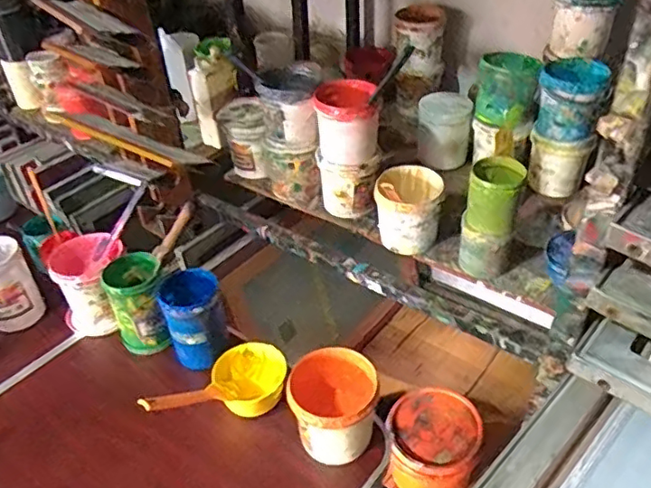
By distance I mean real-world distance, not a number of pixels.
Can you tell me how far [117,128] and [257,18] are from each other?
85.4 centimetres

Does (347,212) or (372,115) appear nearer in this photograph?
(372,115)

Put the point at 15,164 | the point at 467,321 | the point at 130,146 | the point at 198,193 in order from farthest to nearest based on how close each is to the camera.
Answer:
the point at 15,164 > the point at 198,193 > the point at 130,146 > the point at 467,321

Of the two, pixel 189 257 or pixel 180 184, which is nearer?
pixel 180 184

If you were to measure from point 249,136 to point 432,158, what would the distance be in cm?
39.8

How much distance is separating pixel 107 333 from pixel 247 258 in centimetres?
36.0

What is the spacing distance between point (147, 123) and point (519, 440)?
806mm

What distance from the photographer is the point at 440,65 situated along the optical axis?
4.536 feet

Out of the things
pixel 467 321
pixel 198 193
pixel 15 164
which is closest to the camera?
pixel 467 321

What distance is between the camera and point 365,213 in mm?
1163

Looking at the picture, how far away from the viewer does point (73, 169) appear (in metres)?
1.53

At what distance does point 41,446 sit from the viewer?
90.5 centimetres

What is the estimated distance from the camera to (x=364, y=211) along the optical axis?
1.16 metres

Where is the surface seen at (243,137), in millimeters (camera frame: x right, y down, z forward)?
(-171, -223, 1236)

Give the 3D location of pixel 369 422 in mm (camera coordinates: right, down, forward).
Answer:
(66, 266, 867)

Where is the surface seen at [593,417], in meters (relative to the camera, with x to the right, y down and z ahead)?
(0.272, 0.177, 0.579)

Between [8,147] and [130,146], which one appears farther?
[8,147]

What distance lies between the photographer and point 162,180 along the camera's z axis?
117.5 cm

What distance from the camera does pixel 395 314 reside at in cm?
177.1

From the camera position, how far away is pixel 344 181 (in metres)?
1.12

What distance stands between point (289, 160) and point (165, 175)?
243 mm

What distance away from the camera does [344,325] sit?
66.64 inches

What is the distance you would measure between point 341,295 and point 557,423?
3.552 ft
